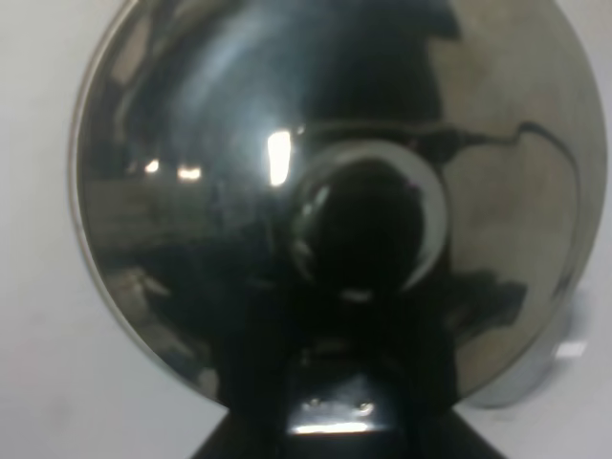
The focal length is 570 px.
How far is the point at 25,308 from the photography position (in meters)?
0.260

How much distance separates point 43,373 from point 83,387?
0.75 inches

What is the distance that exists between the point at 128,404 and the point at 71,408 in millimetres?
26

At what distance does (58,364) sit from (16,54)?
0.455 feet

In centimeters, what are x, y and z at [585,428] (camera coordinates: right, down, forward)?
(21.1, 14.6, 43.6)

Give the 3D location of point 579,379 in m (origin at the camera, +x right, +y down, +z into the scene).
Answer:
(0.197, 0.104, 0.417)

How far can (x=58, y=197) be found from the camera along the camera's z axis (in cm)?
25.5

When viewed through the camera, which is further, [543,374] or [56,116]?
[543,374]

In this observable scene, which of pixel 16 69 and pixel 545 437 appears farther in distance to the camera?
pixel 545 437

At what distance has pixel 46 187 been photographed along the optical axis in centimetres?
25.3

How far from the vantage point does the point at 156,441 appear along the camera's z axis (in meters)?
0.292

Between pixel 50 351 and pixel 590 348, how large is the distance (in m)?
0.353

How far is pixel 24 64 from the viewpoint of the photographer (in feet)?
0.787

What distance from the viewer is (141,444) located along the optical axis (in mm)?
289

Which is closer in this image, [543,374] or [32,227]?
[32,227]

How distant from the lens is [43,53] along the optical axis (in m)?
0.241

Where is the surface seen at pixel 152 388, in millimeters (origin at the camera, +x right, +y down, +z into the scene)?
(-75, 77, 287)

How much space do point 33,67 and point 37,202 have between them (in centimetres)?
5.7

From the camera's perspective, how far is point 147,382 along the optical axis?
28.6 cm

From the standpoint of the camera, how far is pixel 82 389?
27.4 centimetres

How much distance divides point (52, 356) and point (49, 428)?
37mm
